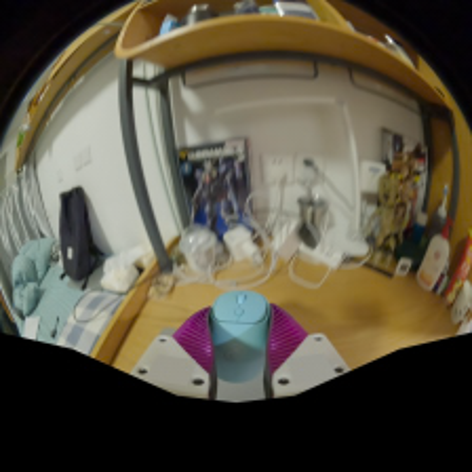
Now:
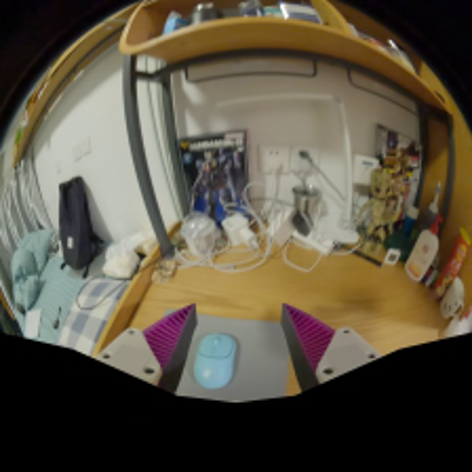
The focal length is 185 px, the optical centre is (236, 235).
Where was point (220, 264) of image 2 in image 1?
[221, 280]
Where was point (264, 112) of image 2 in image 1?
[266, 119]
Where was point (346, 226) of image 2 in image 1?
[355, 237]
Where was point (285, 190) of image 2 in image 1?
[290, 201]
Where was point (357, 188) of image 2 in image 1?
[365, 196]
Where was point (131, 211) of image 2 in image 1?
[131, 224]
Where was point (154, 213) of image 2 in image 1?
[151, 226]
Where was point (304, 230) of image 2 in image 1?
[311, 243]
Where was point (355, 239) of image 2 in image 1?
[364, 250]
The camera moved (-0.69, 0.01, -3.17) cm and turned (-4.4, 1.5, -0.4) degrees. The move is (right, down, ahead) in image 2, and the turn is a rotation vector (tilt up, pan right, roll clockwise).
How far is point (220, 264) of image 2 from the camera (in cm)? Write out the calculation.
Same point in image 1: (221, 280)
Lens distortion: small
Without the rotation = (221, 280) rotated by (4.4, -1.5, 0.4) degrees = (216, 265)
Disparity in x = 216 - 220 = -4 px, too small to triangulate
Depth by eye ≈ 47.4 cm
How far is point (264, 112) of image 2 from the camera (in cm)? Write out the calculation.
Same point in image 1: (266, 119)
Lens distortion: too large to triangulate
Depth by eye ≈ 43.5 cm
